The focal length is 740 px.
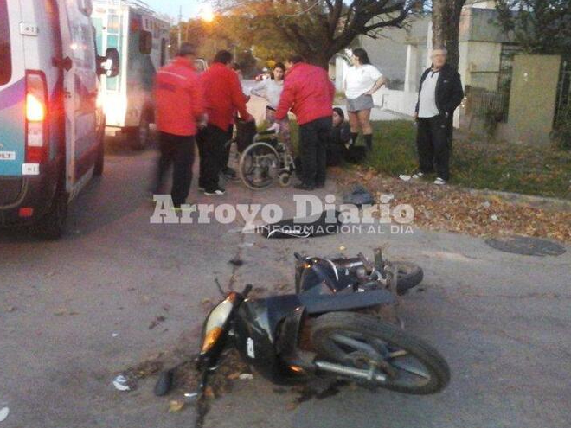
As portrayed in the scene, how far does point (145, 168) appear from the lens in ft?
37.3

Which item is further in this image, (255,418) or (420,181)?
(420,181)

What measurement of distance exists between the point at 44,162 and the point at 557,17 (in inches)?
497

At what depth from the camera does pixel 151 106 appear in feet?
44.8

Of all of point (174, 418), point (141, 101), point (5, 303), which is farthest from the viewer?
point (141, 101)

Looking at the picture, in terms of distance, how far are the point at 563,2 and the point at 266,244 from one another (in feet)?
35.8

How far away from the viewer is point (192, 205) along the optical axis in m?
8.54

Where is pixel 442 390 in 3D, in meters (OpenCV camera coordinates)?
(0.80, 0.90, 3.80)

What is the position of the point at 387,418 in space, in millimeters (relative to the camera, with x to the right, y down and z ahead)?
(535, 1080, 3918)

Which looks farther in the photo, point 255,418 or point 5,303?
point 5,303

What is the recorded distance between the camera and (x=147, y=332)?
4980 millimetres

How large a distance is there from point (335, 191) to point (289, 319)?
5.75 metres

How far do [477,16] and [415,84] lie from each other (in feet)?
34.3

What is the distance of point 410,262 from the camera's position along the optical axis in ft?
21.7

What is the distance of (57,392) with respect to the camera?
412 cm

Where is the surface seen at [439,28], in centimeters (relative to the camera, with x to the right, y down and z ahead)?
(216, -260, 1041)

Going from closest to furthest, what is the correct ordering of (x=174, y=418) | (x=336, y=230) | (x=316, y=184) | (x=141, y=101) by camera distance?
(x=174, y=418) < (x=336, y=230) < (x=316, y=184) < (x=141, y=101)

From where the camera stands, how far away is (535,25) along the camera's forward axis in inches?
620

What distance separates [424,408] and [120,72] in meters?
9.43

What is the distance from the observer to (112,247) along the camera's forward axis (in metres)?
6.86

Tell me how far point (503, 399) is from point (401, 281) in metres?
1.13

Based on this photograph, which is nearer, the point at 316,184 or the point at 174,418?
the point at 174,418

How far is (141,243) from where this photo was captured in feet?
23.0
